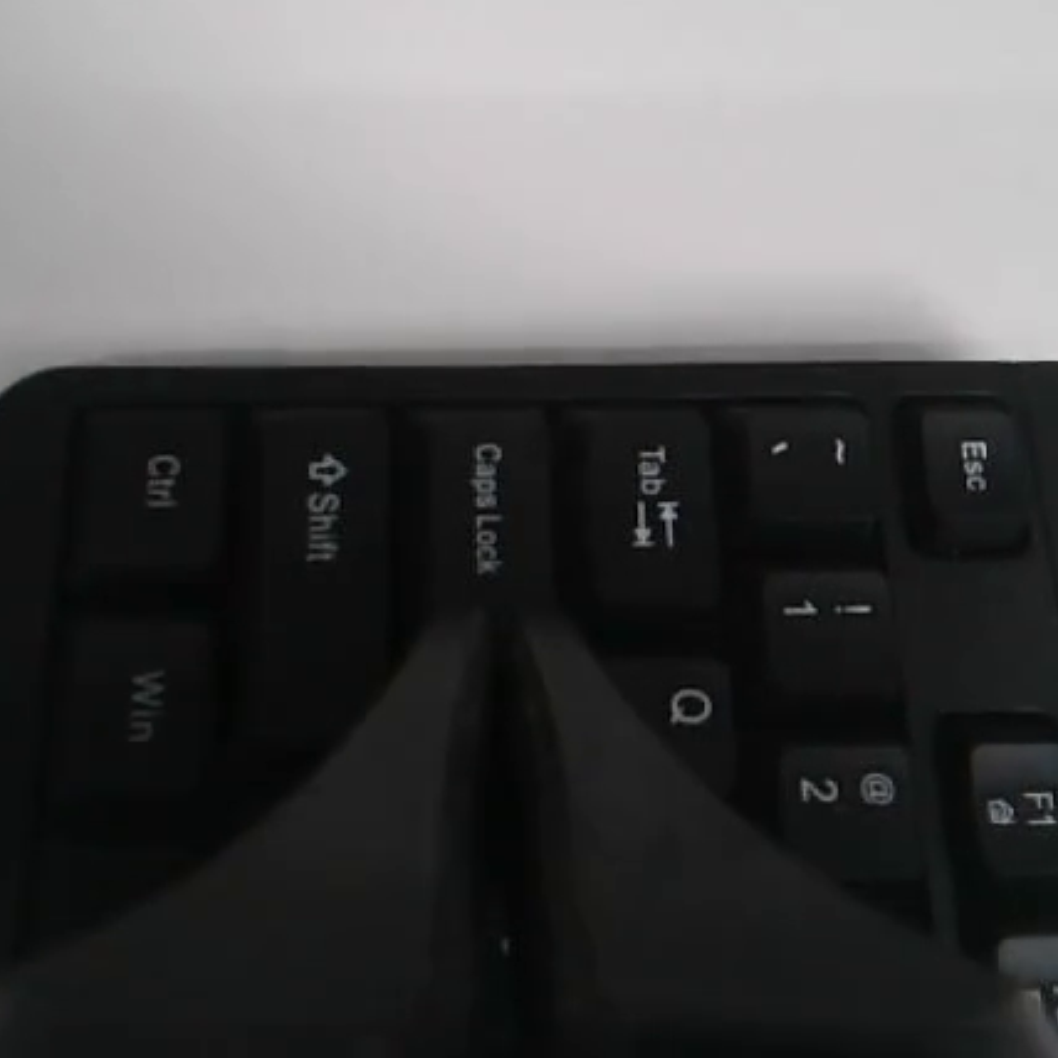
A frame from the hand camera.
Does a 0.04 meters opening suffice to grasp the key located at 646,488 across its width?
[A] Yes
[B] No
A

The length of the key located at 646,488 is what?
0.023 meters.

